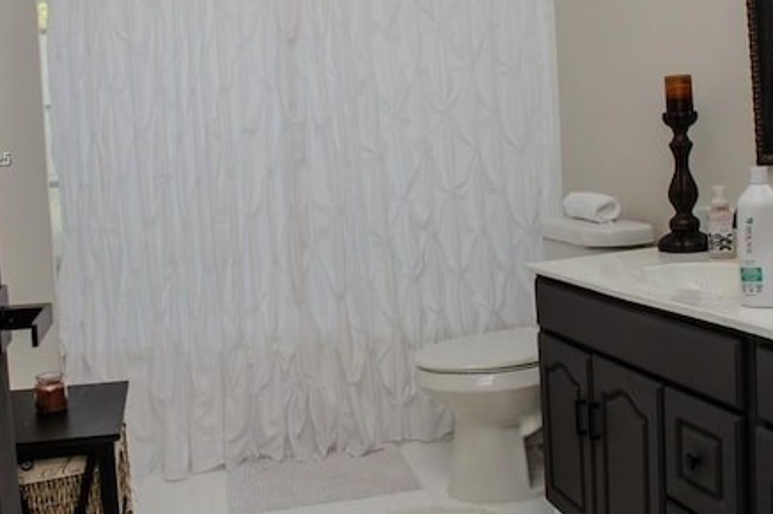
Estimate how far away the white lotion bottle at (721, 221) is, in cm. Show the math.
Endpoints: (721, 185), (721, 258)
Real size ≈ 18.5 cm
Size in pixels = 258 - 185 = 73 px
Focal length ≈ 820 px
Depth = focal length · real size / size in pixels = 820 · 18.5 / 73 = 207.8 cm
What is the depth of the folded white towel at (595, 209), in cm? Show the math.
Endpoints: (561, 204), (621, 210)
Real size ≈ 18.5 cm
Size in pixels = √((621 - 561)² + (210 - 204)²) = 60 px
Depth = focal length · real size / size in pixels = 820 · 18.5 / 60 = 252.8 cm
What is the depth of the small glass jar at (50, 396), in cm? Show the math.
Endpoints: (51, 373), (51, 414)
Real size ≈ 8.1 cm
Size in pixels = 414 - 373 = 41 px
Depth = focal length · real size / size in pixels = 820 · 8.1 / 41 = 162.0 cm
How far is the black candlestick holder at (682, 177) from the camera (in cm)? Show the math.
Endpoints: (672, 112), (683, 254)
Real size ≈ 39.0 cm
Size in pixels = √((683 - 672)² + (254 - 112)²) = 142 px
Depth = focal length · real size / size in pixels = 820 · 39.0 / 142 = 225.2 cm
